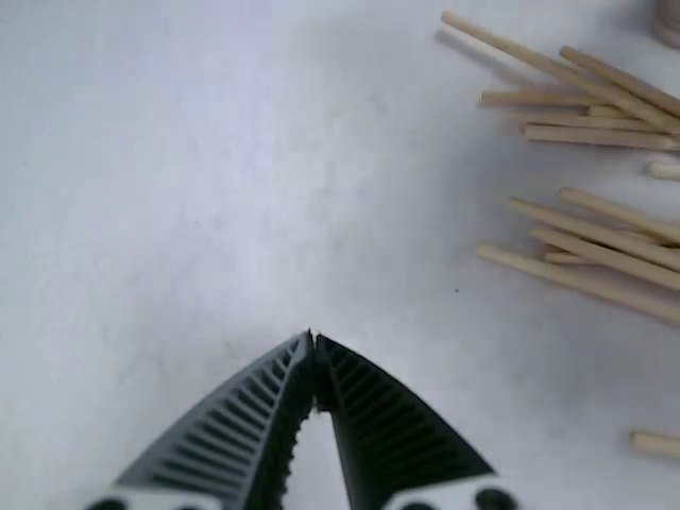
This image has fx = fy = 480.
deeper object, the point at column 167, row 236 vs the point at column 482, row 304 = point at column 167, row 236
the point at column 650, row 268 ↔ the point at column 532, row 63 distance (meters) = 0.09
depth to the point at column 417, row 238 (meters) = 0.18
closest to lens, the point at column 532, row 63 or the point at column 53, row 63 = point at column 532, row 63
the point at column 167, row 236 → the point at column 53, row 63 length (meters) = 0.13
